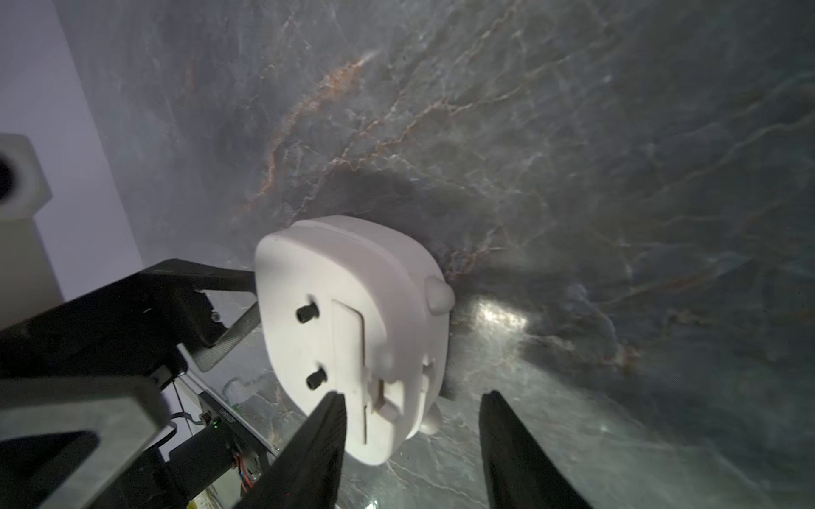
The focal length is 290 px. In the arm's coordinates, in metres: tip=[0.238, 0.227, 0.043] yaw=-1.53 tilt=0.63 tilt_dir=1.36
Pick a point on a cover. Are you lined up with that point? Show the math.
Cover: at (348, 348)
Spot straight below the gripper: (431, 386)
Gap right in the picture ~ -0.027 m
Gap up in the picture ~ 0.012 m
Picture right, in the arm's axes = (cos(yaw), sin(yaw)) = (cos(-1.53), sin(-1.53)) = (0.041, -0.999)
Picture up, in the arm's axes = (-sin(yaw), cos(yaw)) = (0.999, 0.041)
Move = gap right * picture right + gap up * picture up = -0.027 * (0.041, -0.999) + 0.012 * (0.999, 0.041) = (0.011, 0.027) m
Target = tip + move = (0.238, 0.227) + (0.011, 0.027) = (0.249, 0.254) m
Distance to move = sqrt(0.011**2 + 0.027**2) = 0.029 m
Lined up (within 0.02 m)? 0.029 >= 0.02, so no
